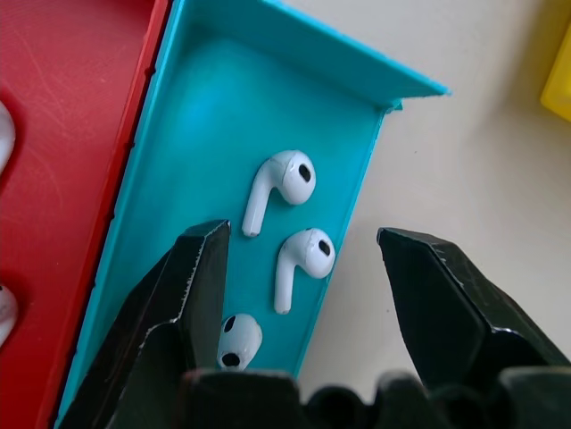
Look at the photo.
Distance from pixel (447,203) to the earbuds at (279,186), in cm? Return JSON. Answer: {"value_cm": 7.0}
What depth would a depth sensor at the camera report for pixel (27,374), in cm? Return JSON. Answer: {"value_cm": 10.1}
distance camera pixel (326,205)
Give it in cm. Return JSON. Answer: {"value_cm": 12.0}
